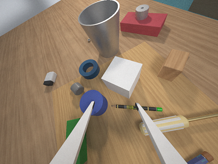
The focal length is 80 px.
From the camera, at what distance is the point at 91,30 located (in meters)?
0.157

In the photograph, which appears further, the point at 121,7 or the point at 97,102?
the point at 121,7

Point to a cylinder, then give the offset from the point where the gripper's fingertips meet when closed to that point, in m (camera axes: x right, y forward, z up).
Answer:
[99,102], offset (-0.029, 0.008, -0.001)

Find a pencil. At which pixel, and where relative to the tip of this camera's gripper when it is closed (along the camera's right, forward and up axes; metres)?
(134, 108), offset (0.041, 0.019, -0.015)

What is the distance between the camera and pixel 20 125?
21.4 cm

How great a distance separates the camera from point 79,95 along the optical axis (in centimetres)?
21.0

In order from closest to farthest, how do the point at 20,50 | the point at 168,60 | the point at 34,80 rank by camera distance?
the point at 168,60 < the point at 34,80 < the point at 20,50

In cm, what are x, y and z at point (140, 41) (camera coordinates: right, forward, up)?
(9.4, 23.9, 12.2)

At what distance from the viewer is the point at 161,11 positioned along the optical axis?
0.894ft

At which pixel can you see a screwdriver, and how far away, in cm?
[174,122], 12.7 cm

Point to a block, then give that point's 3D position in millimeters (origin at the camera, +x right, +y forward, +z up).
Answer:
(122, 76), at (24, 141, 10)

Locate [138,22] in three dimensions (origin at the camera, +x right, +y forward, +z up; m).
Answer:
(0.086, 0.232, 0.171)

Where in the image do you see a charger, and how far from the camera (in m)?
(77,88), 0.188 m

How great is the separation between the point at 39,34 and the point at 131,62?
1.731 ft

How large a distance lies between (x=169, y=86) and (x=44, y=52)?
0.449 m

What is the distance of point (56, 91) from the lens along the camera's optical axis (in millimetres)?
233

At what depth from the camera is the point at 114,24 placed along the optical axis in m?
0.157

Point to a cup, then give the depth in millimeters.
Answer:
(104, 29), 155 millimeters

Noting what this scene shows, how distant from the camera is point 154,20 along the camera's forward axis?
0.221 meters

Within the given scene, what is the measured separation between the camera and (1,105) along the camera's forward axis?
0.261m

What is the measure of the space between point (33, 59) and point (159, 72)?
1.500 ft

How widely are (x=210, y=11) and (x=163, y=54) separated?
6.953 feet

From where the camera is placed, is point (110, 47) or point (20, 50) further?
point (20, 50)
